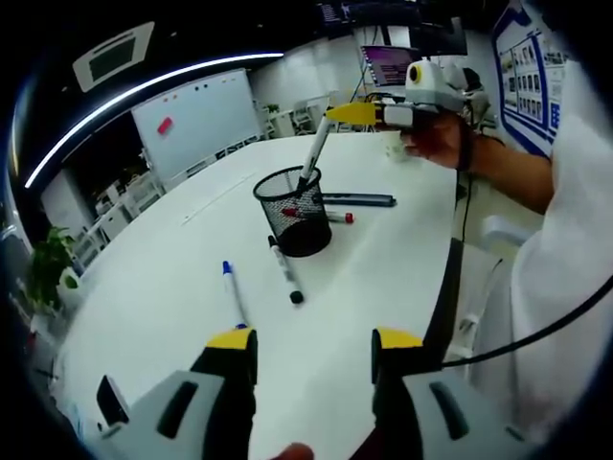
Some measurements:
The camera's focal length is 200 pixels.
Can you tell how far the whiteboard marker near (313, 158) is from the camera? Somewhere near 9.2 in.
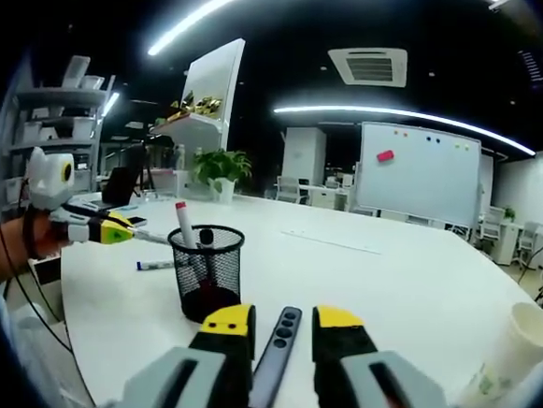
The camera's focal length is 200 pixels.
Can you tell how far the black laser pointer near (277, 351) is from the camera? Somewhere near 5.7 in.
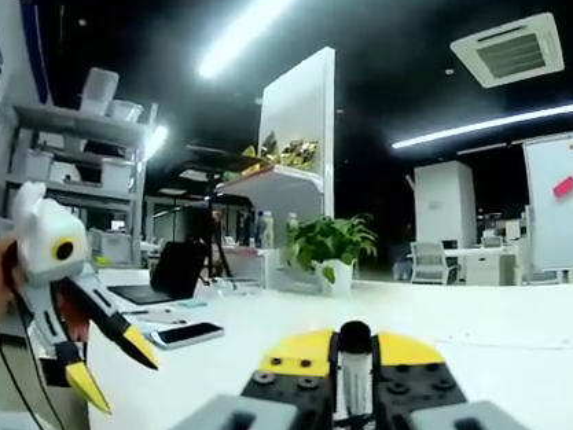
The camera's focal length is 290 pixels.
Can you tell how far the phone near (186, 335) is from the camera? Somewhere near 20.9 in.
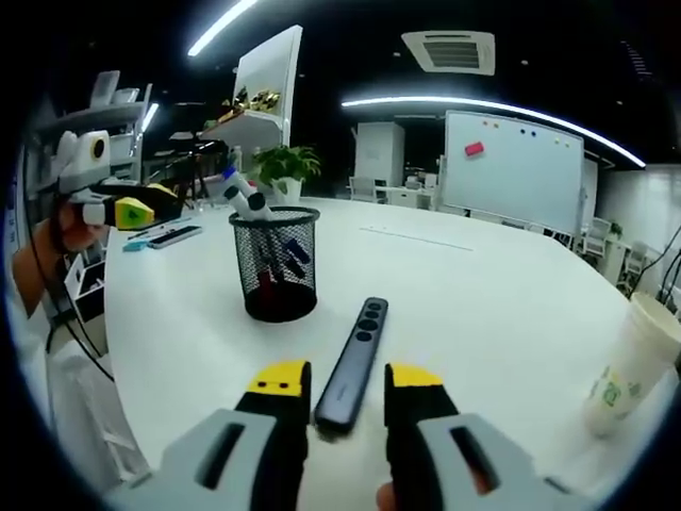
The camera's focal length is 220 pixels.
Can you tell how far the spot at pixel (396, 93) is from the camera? Somewhere near 126.3 in.
